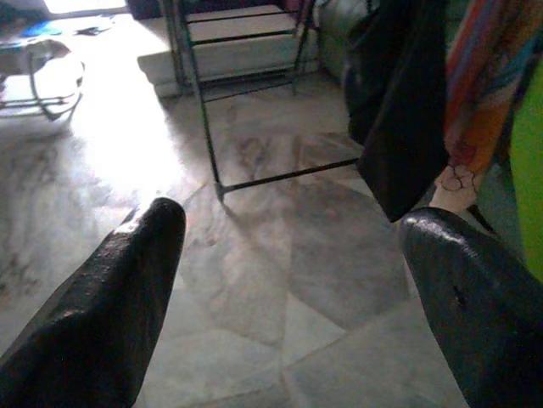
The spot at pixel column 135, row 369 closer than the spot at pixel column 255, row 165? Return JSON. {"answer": true}
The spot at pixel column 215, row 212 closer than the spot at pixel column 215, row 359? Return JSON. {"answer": false}
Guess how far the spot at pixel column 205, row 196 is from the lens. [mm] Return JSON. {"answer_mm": 1065}
